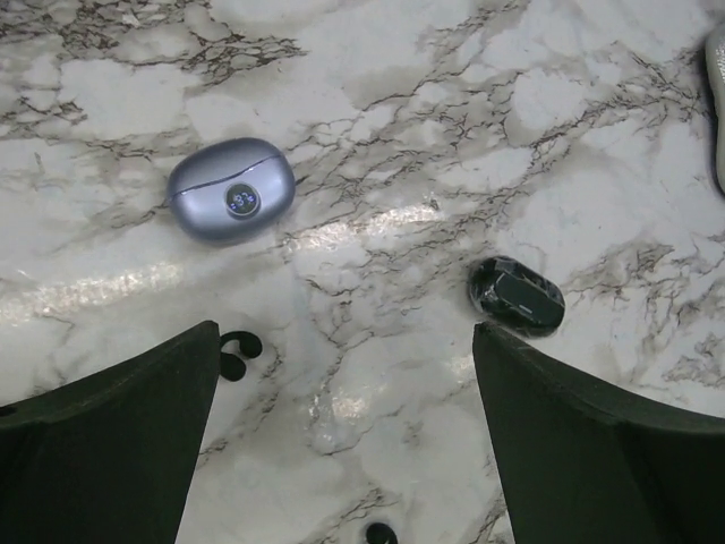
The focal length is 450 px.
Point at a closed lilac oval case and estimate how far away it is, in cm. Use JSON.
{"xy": [232, 197], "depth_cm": 21.3}
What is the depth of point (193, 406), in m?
0.126
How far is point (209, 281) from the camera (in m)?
0.234
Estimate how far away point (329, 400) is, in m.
0.251
